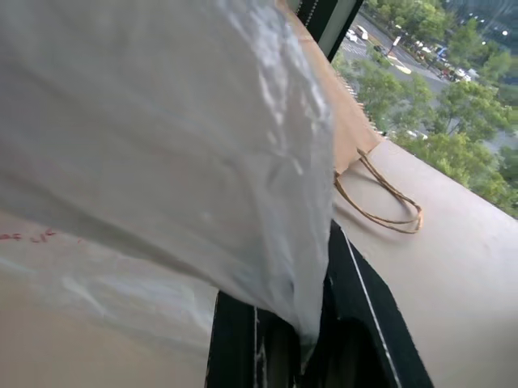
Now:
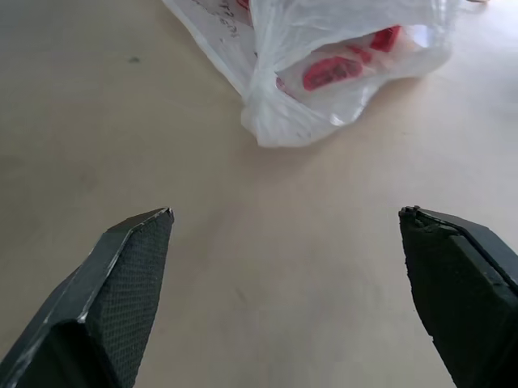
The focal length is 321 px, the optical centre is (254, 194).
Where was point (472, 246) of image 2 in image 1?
on the gripper
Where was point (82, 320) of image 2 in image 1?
on the gripper
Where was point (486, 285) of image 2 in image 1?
on the gripper
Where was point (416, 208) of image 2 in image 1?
on the gripper
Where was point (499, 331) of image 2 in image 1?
on the gripper
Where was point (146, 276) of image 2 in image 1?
on the gripper
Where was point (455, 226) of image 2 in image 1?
on the gripper
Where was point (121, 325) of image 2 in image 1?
on the gripper
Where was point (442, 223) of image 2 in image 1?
on the gripper
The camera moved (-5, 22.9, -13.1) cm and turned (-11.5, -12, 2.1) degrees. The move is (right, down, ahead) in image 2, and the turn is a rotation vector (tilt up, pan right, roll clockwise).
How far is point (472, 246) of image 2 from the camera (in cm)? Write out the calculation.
In image 1: it moves with the camera, so can't triangulate
Depth by eye ≈ 6.9 cm
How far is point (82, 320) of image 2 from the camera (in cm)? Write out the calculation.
In image 1: it moves with the camera, so can't triangulate
Depth by eye ≈ 5.5 cm
